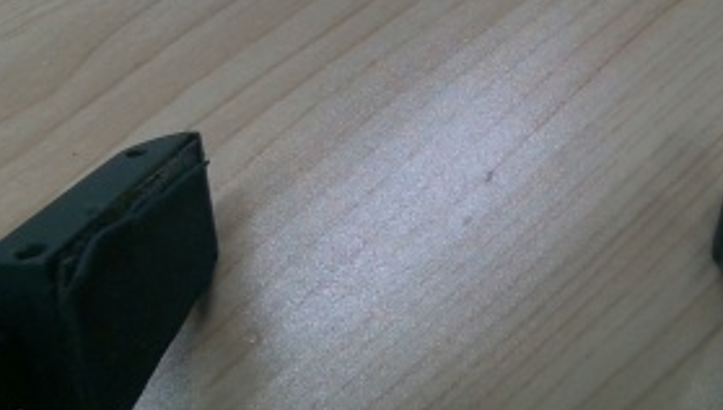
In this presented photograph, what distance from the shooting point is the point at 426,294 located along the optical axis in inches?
3.82

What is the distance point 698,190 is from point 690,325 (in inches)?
1.00

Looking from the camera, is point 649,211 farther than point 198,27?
No

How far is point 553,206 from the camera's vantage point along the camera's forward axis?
0.100m

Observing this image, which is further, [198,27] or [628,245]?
[198,27]

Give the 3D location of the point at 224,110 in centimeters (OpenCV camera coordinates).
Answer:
(-2.6, -1.9, 11.3)

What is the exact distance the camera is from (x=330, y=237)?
102 mm

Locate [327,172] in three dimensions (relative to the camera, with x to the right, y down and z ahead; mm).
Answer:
(-6, -6, 106)

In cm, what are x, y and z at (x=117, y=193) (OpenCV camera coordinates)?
(-2.9, -0.2, 7.1)

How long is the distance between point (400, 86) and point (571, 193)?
0.129 ft

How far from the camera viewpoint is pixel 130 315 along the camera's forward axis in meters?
0.071

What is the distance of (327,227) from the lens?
0.103 m

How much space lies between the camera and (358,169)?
106mm

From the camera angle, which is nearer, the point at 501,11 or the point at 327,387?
the point at 327,387

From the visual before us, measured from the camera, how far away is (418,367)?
0.306ft

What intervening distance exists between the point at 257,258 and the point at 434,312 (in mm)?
32

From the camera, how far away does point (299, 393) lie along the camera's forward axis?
0.308 feet

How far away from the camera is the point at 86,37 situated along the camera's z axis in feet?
0.399

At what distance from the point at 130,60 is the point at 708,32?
0.121 metres

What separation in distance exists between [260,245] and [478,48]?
58mm

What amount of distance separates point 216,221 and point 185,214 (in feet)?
0.074
